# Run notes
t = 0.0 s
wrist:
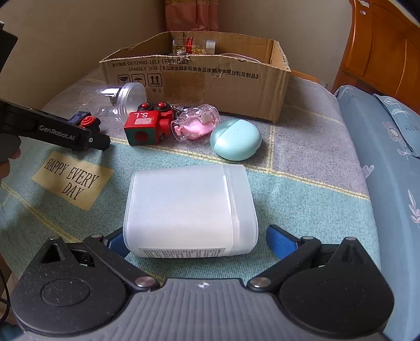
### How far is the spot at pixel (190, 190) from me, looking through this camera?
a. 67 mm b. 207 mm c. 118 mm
c.

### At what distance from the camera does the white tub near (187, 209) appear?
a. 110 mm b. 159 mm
a.

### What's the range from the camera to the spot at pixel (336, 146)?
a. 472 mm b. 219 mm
b.

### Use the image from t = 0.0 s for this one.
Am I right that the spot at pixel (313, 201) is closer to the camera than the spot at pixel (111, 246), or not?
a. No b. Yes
a.

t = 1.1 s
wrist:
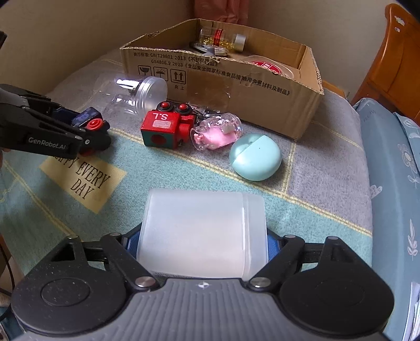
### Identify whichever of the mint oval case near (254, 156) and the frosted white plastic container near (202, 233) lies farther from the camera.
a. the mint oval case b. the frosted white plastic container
a.

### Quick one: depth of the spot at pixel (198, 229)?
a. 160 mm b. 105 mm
b.

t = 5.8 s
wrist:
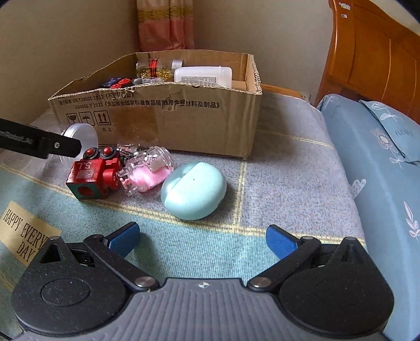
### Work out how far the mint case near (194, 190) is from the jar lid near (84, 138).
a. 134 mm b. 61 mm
a.

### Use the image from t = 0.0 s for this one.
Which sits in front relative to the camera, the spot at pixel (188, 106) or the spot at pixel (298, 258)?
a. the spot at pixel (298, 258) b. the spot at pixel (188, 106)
a.

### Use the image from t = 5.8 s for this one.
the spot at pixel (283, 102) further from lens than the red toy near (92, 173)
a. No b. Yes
b.

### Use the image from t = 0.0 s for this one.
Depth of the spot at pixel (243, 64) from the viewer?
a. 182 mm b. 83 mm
a.

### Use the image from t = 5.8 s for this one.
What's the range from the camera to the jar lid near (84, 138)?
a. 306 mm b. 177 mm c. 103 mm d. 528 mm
b.

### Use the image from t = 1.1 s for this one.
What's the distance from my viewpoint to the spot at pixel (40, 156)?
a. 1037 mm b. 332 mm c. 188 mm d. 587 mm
c.

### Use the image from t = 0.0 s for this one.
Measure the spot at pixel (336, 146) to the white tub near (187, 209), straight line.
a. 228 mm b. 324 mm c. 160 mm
a.

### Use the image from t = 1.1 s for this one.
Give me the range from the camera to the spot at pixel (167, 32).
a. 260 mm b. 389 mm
a.

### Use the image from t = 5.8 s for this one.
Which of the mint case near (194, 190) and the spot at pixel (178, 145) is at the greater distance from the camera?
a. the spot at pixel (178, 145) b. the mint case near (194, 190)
a.

